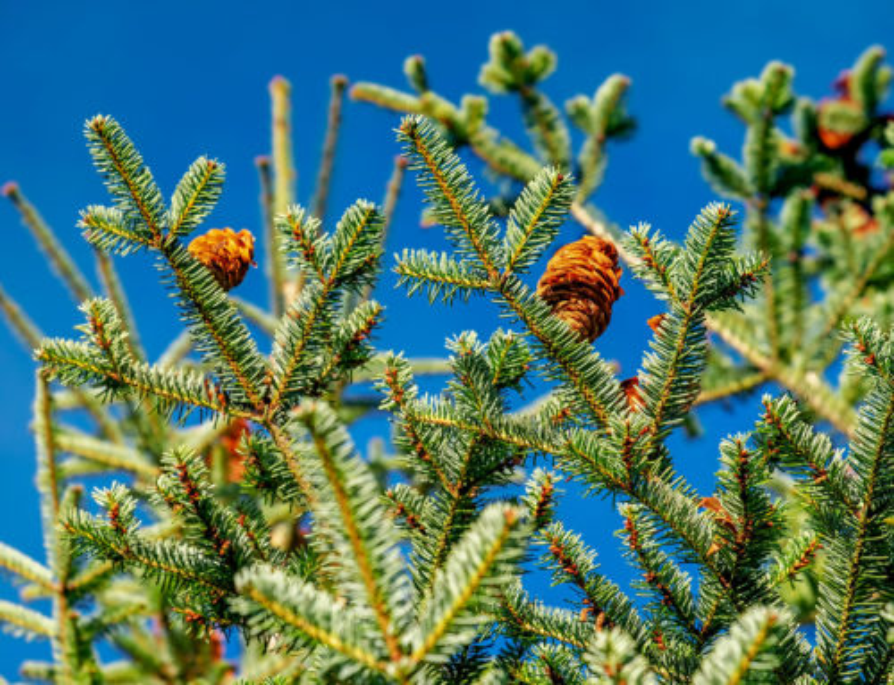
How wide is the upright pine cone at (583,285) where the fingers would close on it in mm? 38
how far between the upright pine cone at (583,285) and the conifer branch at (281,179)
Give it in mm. 579
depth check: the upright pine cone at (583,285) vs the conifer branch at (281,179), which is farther conifer branch
